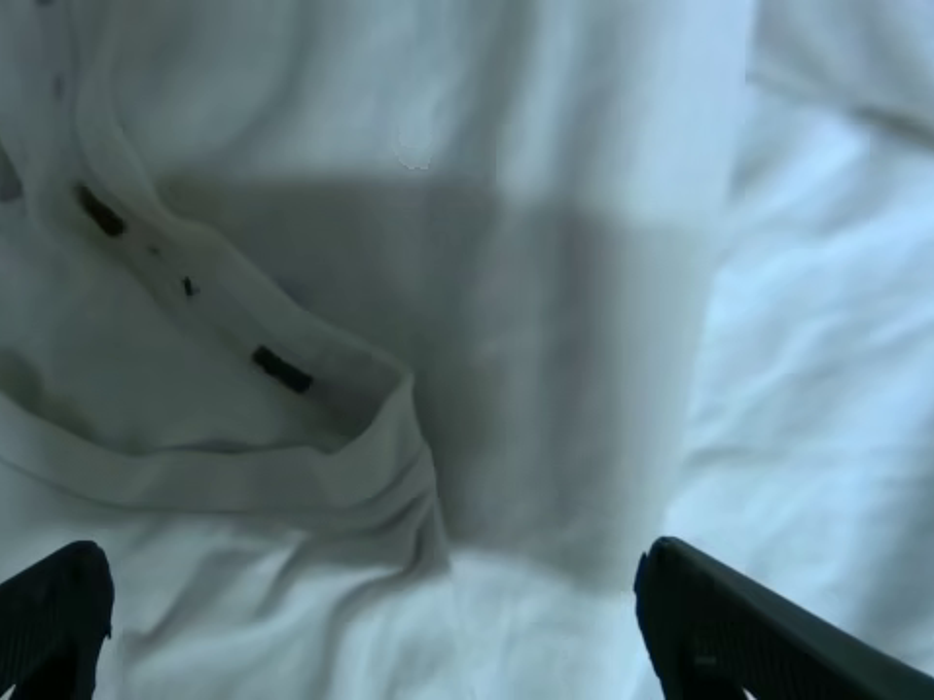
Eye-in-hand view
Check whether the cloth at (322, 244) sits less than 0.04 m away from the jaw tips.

Nope.

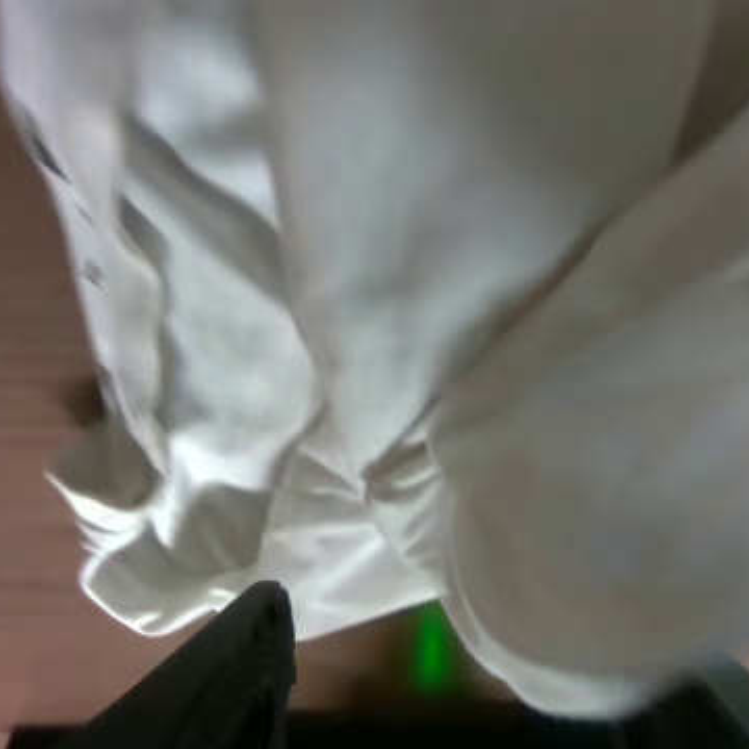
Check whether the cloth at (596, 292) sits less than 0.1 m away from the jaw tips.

Yep.

